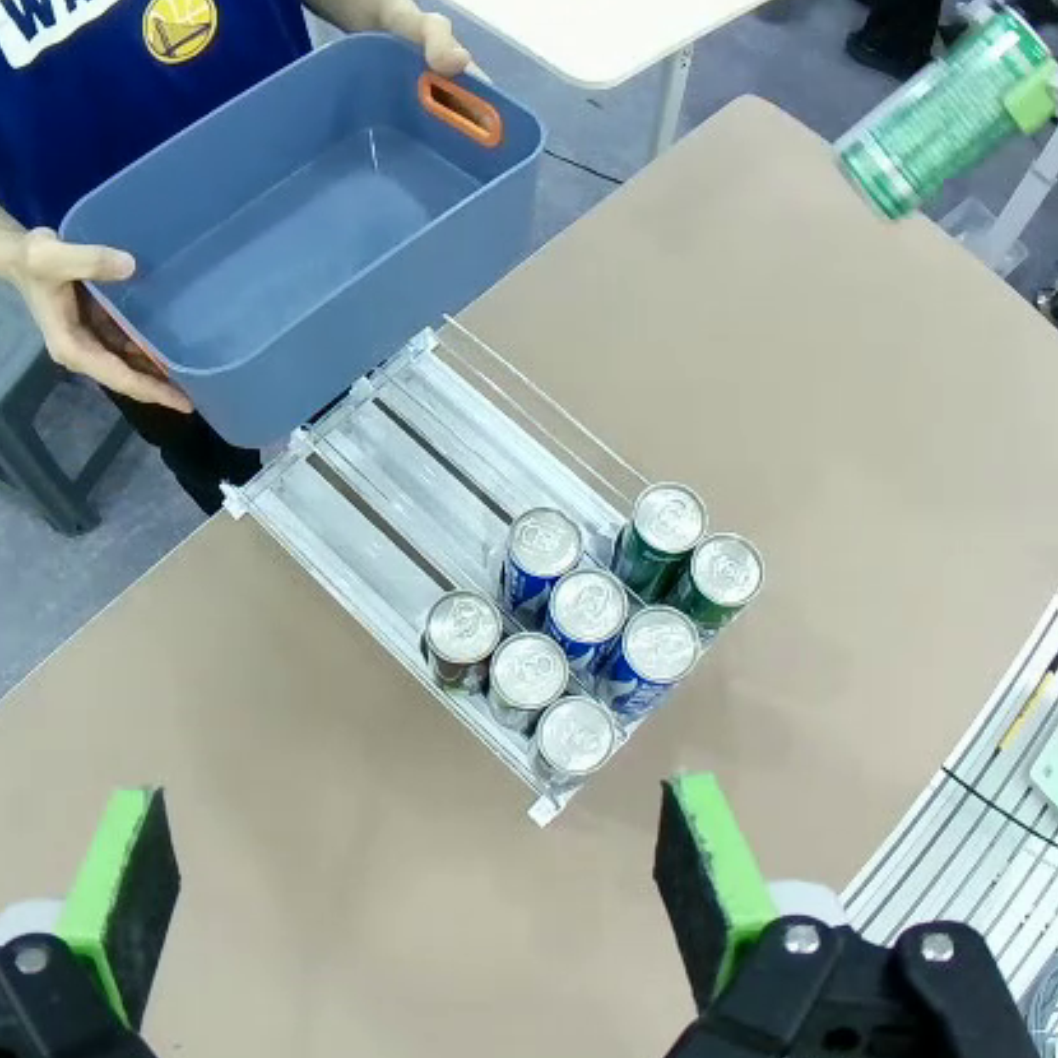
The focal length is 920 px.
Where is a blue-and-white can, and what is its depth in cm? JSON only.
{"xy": [659, 651], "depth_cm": 57.8}
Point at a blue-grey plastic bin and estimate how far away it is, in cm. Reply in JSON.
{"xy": [337, 210], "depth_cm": 64.4}
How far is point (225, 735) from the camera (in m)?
0.714
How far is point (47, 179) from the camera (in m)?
0.648
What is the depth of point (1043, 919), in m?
0.717
